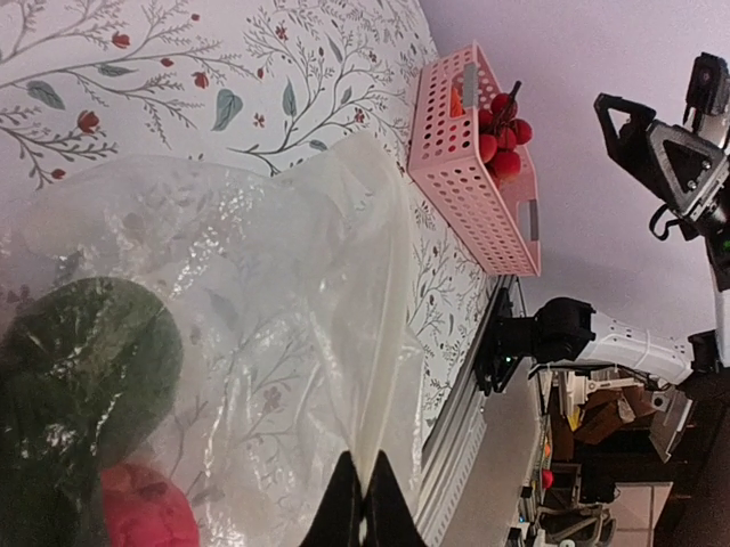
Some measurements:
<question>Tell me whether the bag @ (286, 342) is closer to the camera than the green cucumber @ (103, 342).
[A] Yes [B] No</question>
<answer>[B] No</answer>
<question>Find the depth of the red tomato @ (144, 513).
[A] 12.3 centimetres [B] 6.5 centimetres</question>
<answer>[A] 12.3 centimetres</answer>
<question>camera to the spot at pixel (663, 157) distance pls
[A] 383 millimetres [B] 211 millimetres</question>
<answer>[B] 211 millimetres</answer>
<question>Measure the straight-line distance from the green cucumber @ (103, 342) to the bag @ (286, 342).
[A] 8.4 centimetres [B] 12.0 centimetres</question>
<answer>[B] 12.0 centimetres</answer>
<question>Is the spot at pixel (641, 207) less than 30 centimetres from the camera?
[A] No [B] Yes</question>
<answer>[A] No</answer>
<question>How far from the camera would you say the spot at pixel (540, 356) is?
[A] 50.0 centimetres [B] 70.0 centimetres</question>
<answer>[A] 50.0 centimetres</answer>
